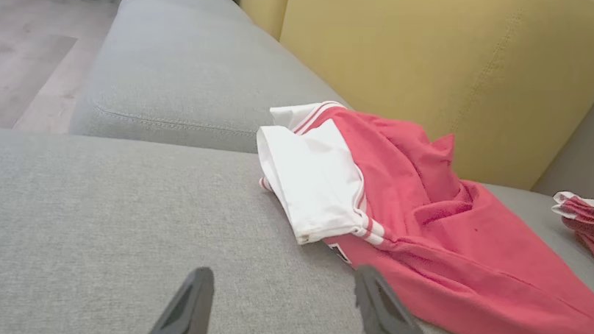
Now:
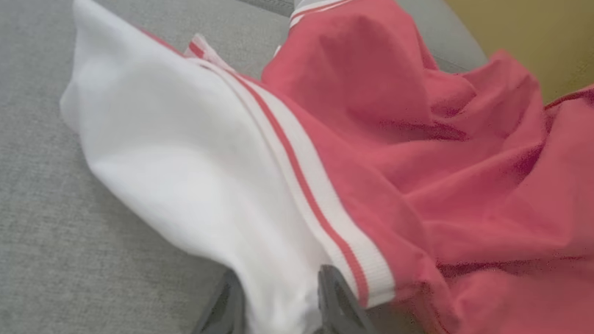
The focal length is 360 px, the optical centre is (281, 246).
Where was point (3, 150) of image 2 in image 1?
out of view
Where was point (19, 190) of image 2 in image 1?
out of view
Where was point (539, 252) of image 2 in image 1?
out of view
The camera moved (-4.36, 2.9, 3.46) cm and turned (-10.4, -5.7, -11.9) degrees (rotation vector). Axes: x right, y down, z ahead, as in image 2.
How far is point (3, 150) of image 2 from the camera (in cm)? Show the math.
Same point in image 1: out of view, so can't triangulate
Estimated depth ≈ 13.8 cm
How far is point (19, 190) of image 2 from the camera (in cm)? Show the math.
Same point in image 1: out of view, so can't triangulate
Estimated depth ≈ 13.1 cm
